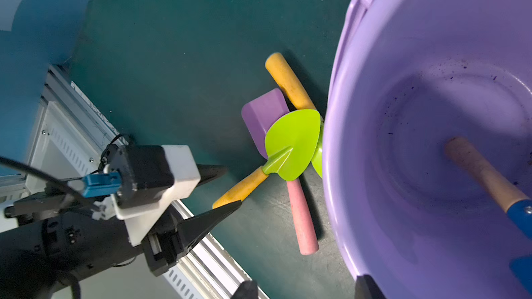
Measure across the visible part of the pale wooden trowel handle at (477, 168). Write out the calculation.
Actual size ~ 8.0 cm
Edge pixels: (448, 141), (515, 203)
Size in pixels = sqrt((515 - 448)**2 + (203 - 141)**2) = 91 px
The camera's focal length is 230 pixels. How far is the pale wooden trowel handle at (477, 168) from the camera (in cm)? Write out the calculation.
Distance = focal length * actual size / size in pixels = 230 * 8.0 / 91 = 20.2 cm
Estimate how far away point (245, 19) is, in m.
0.31
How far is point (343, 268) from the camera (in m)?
0.30
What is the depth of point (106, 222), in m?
0.18
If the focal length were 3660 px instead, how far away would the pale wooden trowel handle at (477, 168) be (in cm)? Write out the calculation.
Distance = focal length * actual size / size in pixels = 3660 * 8.0 / 91 = 321.8 cm
